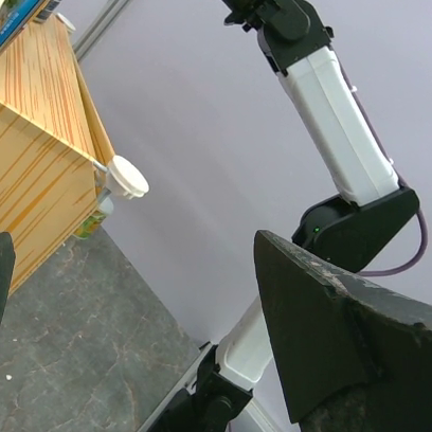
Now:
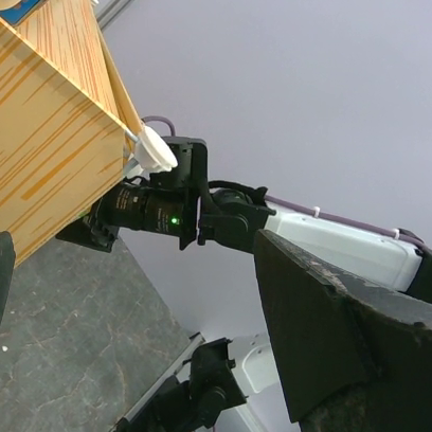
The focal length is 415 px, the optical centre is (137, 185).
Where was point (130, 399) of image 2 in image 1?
[140, 416]
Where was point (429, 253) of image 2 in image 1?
moved
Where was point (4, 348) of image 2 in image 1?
[8, 377]
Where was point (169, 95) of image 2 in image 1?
[159, 109]
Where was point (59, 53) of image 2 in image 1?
[29, 90]
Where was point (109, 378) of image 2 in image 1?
[117, 397]
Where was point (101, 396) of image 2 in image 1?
[109, 416]
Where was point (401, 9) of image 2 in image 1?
[377, 4]
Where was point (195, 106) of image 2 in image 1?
[185, 117]
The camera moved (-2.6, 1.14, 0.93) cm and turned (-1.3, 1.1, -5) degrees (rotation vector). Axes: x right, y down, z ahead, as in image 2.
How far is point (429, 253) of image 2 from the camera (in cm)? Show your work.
Match in image 1: it moved, so can't triangulate
Estimated depth ≈ 44.9 cm
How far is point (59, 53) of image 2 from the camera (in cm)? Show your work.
Match in image 1: (29, 90)
Lens distortion: small
Corrected for the turn = (29, 90) rotated by (1.3, -1.1, 5) degrees = (29, 70)
Parallax in x = 29 - 59 = -30 px
Pixels from centre = 29 - 137 = -108 px
Depth = (focal length · move right - pixels from centre · move ahead) / parallax = (415 · (-2.6) - (-108) · 0.93) / (-30) = (-1079 - (-100.44)) / (-30) = -978.56 / (-30) = 32.6 cm
